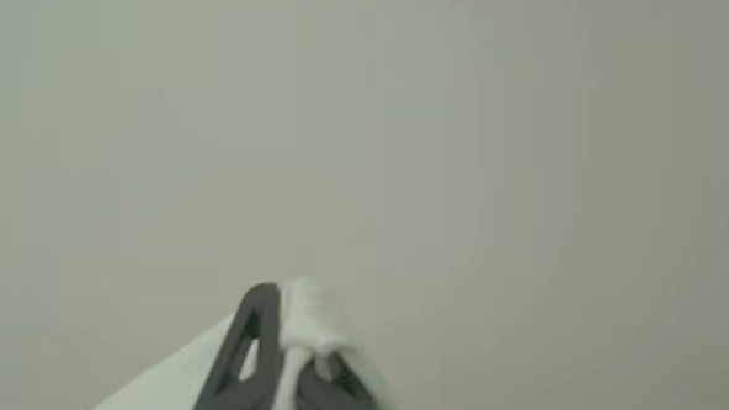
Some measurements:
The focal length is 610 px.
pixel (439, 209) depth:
362 mm
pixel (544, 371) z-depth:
365 mm
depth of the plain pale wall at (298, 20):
352 mm
